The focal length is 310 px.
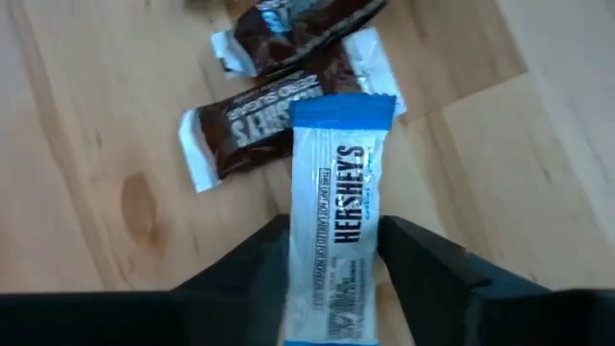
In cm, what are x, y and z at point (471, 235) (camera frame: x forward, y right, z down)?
(9.1, 4.7, 1.8)

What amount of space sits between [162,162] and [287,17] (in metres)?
0.06

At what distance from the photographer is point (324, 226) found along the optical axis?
0.09 meters

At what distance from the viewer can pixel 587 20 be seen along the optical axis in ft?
0.28

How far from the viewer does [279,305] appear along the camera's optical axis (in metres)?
0.08

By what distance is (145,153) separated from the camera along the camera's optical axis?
107 millimetres

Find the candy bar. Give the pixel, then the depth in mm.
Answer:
(332,231), 88 mm

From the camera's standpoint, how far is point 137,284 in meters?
0.11

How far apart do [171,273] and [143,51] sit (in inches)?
3.04

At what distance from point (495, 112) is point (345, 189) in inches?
1.92

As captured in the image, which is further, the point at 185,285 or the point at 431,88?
the point at 431,88

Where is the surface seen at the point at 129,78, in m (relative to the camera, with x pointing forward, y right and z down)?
(0.107, -0.064, -0.033)

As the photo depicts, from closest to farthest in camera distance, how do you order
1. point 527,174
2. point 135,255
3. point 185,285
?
point 185,285
point 527,174
point 135,255

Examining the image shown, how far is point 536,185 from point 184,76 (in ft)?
0.37

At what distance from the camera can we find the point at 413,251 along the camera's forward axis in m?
0.08

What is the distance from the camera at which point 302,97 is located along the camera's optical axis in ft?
0.31

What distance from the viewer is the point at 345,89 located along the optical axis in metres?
0.09

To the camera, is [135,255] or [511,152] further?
[135,255]
